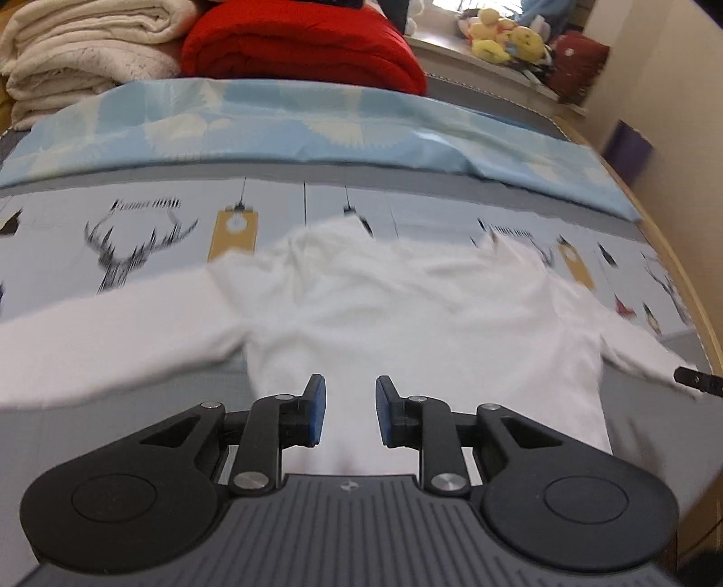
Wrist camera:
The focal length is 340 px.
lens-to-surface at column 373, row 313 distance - 39.7 cm.
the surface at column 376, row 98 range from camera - 63.4 cm.
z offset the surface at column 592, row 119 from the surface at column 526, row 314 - 64.2 cm.
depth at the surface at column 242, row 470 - 6.3 cm.
